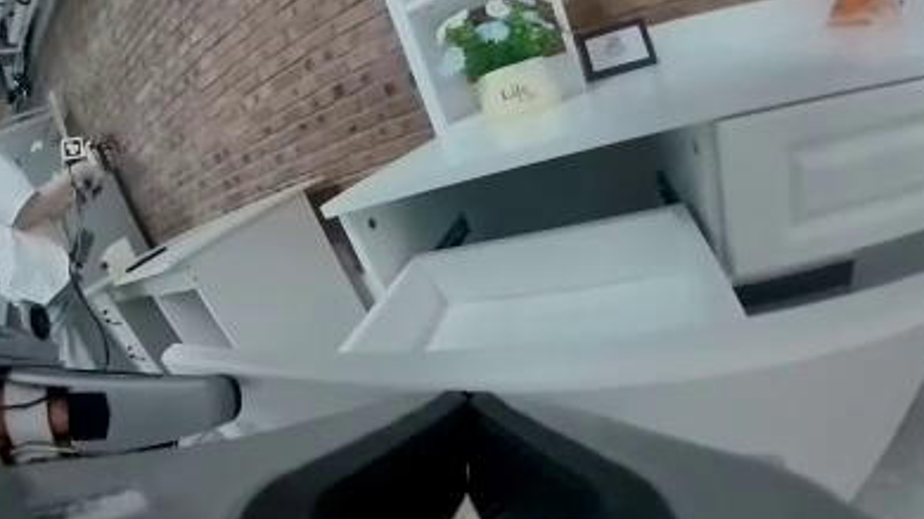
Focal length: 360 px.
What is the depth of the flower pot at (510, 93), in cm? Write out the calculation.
Real size ~ 11.6 cm
Opposite edges: (479, 103), (554, 78)
Apparent size = sqrt((554 - 479)**2 + (103 - 78)**2) = 79 px
Distance from the camera = focal length * real size / apparent size = 360 * 11.6 / 79 = 52.9 cm
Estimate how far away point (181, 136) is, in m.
1.328
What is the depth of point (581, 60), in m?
0.756
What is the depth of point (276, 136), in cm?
118.7
